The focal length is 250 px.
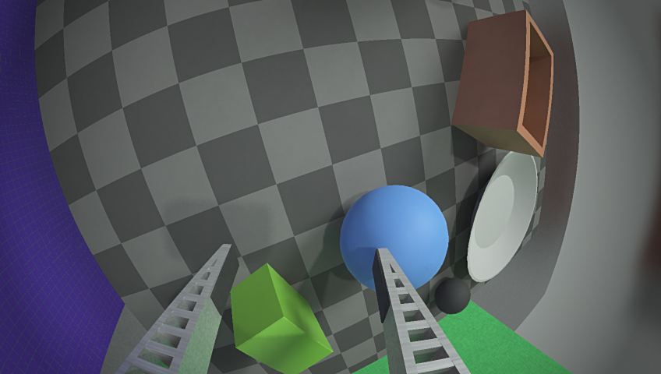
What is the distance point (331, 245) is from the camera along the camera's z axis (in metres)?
0.169

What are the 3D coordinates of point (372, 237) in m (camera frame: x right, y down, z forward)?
(0.021, 0.025, 0.118)

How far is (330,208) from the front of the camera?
0.162 m

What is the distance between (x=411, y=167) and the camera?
0.179 metres

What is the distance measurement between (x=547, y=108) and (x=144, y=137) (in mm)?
297

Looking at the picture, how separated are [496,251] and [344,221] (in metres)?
0.241

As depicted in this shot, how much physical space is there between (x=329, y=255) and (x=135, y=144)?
14.6 centimetres

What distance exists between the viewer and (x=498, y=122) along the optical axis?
0.142 meters

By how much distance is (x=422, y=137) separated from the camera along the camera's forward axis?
176mm

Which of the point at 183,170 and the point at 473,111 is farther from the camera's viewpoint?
the point at 473,111

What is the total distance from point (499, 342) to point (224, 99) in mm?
717

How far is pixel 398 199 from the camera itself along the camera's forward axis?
0.124 m

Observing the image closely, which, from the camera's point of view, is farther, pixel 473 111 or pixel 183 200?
pixel 473 111

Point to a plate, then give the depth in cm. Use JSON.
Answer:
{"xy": [502, 216], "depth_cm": 25.0}

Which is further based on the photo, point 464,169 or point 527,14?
point 464,169

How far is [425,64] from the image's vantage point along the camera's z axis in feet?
0.531

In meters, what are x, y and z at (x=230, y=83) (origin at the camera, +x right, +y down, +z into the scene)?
(-0.055, -0.057, 0.119)

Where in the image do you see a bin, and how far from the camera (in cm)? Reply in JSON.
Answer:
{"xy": [506, 83], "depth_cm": 13.6}

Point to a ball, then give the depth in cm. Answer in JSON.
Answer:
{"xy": [395, 231], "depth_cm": 11.5}

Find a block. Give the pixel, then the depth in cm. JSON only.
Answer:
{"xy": [276, 323], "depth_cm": 10.5}

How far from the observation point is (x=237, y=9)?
108 mm
